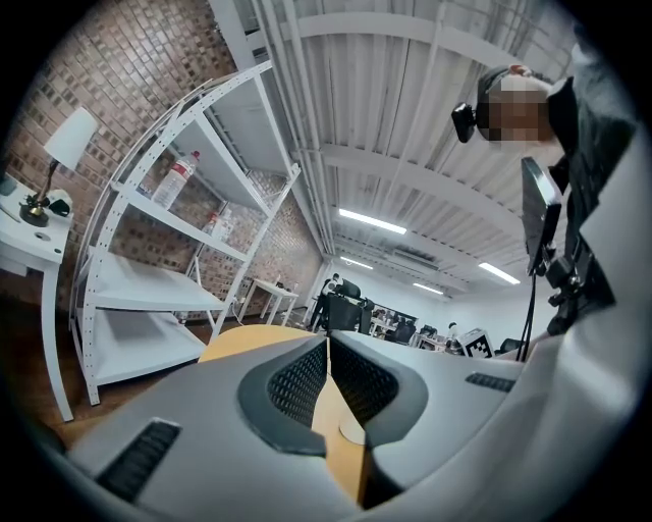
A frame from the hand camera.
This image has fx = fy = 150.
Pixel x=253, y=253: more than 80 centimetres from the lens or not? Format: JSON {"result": true}
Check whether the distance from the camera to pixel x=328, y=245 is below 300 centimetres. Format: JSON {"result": false}
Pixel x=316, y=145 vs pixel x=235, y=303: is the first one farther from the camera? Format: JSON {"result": false}
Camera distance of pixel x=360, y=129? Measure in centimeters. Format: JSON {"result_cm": 155}
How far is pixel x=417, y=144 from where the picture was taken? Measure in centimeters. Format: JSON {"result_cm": 140}
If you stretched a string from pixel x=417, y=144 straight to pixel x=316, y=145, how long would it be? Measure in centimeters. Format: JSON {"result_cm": 120}
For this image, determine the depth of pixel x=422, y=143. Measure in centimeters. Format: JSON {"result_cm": 136}
